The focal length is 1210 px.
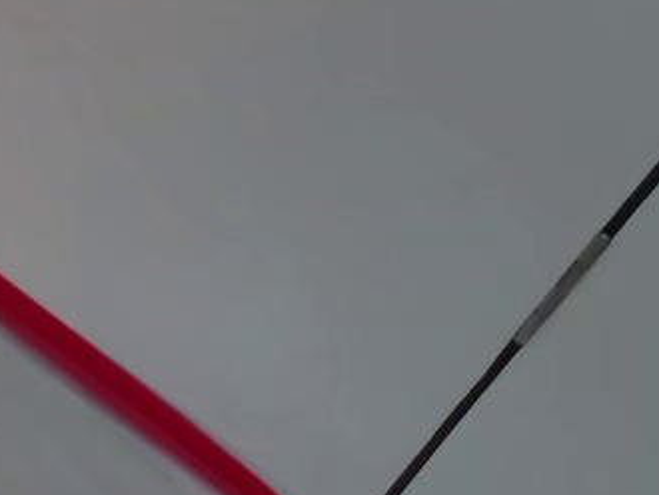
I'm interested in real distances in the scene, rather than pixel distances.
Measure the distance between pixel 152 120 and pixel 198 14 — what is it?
43 millimetres

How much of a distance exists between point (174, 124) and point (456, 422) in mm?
146

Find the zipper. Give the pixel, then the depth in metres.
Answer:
[104, 374], 0.465 metres

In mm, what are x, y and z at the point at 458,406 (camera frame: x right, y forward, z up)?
(44, 411, -54)

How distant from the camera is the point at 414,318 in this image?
41.1 centimetres

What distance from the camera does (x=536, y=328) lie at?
39.4cm

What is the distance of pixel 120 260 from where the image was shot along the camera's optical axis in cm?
45.9

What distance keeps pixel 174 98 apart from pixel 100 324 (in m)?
0.097

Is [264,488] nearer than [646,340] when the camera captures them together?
No

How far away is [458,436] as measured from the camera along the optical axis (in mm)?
414

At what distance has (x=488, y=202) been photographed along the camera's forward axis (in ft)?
1.287

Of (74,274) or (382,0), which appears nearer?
(382,0)

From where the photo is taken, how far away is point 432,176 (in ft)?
1.309

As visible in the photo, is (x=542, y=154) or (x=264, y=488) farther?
(x=264, y=488)

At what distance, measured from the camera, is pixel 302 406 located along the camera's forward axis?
17.23 inches

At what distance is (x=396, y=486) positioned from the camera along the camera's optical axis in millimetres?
429

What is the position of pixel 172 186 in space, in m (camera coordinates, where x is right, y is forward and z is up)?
(-0.058, 0.442, 0.022)

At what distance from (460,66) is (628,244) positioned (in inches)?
2.99
